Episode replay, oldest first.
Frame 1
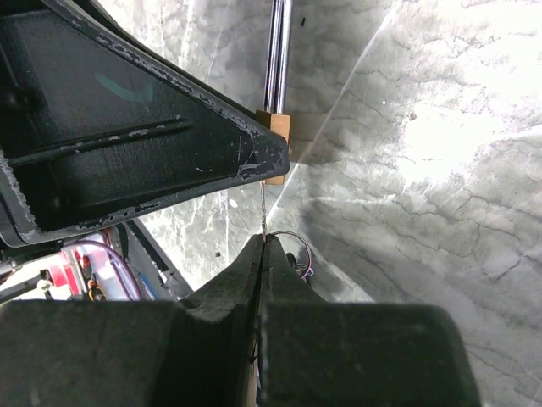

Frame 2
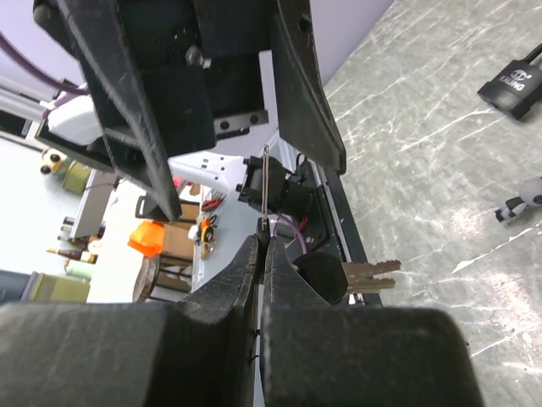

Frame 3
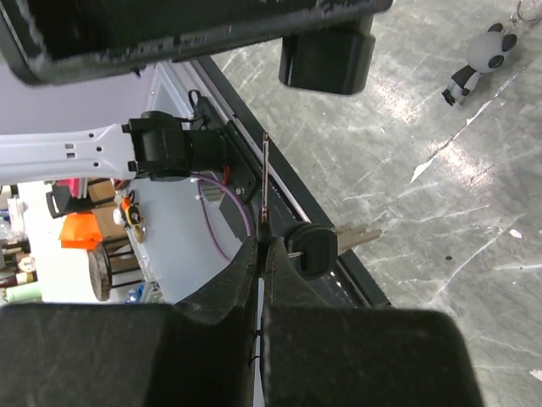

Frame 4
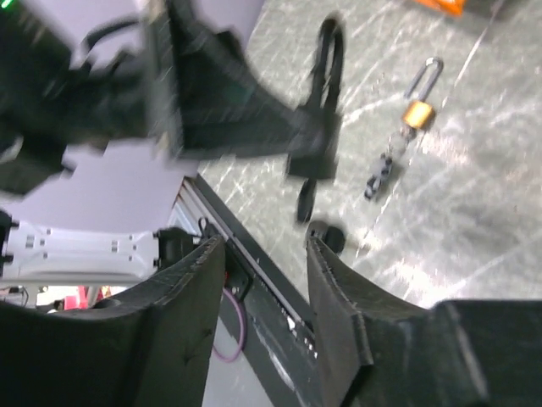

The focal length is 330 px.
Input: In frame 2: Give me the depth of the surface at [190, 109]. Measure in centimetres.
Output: 18.5
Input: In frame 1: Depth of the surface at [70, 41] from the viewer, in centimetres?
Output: 9.2
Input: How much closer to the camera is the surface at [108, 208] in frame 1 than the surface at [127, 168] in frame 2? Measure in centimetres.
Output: 7.5
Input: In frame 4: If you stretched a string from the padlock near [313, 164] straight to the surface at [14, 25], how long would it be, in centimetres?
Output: 19.5
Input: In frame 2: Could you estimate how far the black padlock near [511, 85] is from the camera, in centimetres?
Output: 35.4
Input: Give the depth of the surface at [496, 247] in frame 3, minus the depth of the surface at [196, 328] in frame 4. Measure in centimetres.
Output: 15.4
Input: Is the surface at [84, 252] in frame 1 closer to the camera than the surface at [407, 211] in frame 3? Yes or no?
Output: No
